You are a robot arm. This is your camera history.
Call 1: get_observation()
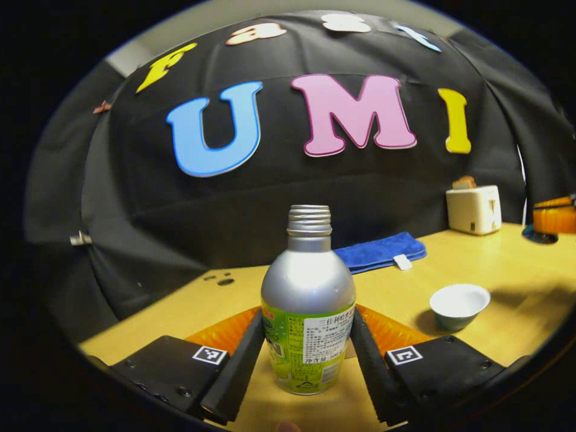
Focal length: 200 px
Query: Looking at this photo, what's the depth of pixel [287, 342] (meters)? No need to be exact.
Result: About 0.10 m from the camera.
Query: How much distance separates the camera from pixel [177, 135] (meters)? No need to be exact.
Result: The depth is 0.46 m.
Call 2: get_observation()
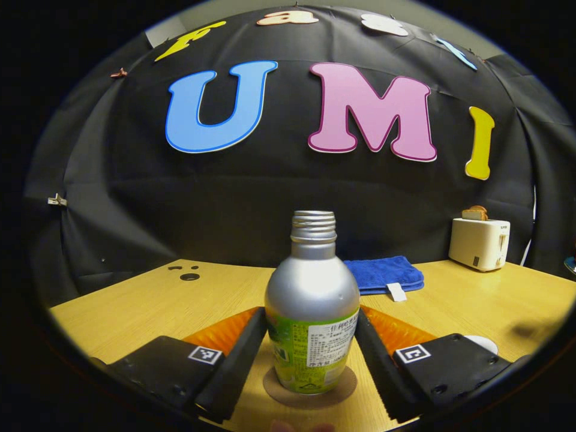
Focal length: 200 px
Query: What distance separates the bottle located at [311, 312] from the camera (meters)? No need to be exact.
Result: It's roughly 0.09 m from the lens.
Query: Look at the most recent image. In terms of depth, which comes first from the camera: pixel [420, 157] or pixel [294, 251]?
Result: Looks like pixel [294, 251].
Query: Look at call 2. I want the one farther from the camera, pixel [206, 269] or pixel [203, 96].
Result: Pixel [206, 269] is the more distant one.
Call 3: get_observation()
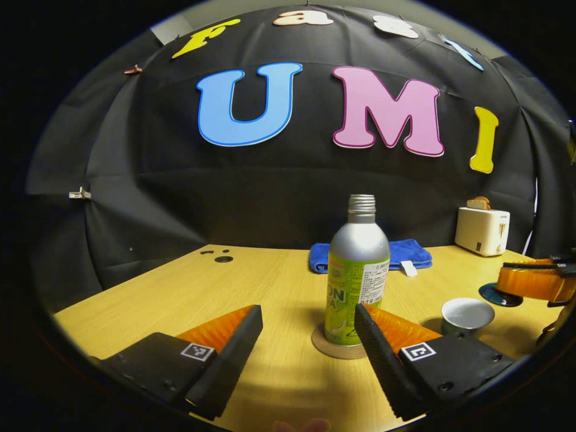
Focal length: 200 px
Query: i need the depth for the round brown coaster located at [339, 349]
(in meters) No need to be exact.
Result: Close to 0.17 m.
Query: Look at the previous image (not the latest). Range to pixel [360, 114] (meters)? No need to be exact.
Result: I'd say 0.36 m.
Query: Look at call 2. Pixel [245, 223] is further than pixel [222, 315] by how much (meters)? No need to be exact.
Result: That's about 0.18 m.
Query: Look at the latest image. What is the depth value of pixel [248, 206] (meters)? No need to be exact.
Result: The camera is 0.52 m from pixel [248, 206].
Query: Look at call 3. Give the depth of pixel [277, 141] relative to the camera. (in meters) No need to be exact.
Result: Looks like 0.45 m.
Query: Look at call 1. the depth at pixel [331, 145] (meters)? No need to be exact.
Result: Roughly 0.46 m from the viewpoint.
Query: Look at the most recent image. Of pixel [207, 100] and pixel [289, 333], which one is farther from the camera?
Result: Pixel [207, 100] is further.
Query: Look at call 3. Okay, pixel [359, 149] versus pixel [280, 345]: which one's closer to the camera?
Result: Pixel [280, 345], by the look of it.
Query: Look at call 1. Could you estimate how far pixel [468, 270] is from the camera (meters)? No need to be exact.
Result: Somewhere near 0.24 m.
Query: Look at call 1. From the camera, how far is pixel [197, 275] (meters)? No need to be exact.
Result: 0.59 m from the camera.
